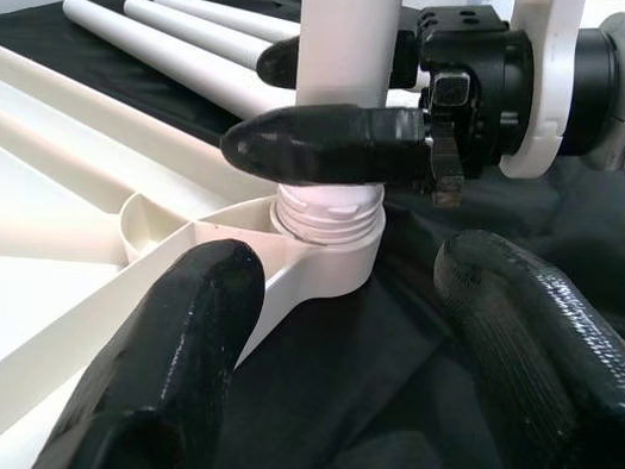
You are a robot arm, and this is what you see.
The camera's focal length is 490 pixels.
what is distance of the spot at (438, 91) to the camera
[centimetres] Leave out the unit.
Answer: 15.3
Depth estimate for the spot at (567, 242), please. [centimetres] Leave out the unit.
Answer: 26.6
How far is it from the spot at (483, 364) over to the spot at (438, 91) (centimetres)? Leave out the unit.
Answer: 10.0
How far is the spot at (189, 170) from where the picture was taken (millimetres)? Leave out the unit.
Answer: 246
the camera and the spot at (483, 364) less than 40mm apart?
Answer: no
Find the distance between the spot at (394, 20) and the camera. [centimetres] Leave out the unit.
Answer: 15.1
